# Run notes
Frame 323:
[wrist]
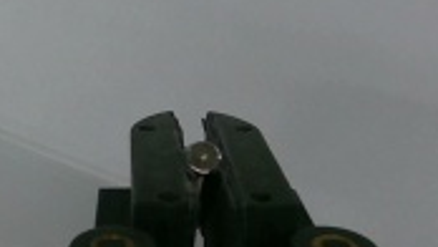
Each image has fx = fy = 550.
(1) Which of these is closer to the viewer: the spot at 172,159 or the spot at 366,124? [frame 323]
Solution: The spot at 172,159.
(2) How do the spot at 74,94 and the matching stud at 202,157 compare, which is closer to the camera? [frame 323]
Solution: The matching stud at 202,157.
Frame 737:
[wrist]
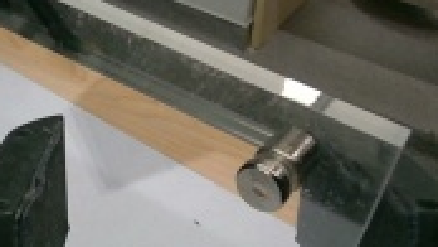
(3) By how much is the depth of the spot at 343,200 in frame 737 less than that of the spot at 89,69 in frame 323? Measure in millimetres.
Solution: 81 millimeters.
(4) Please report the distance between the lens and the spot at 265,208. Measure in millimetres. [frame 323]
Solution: 78 millimeters.
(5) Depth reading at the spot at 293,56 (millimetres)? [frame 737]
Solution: 1576 millimeters.
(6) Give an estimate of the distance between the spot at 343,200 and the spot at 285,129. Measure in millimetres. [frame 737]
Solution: 13 millimeters.
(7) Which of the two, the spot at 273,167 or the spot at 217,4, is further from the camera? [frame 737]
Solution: The spot at 217,4.
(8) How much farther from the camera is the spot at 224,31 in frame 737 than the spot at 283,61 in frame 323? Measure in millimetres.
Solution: 1412 millimeters.
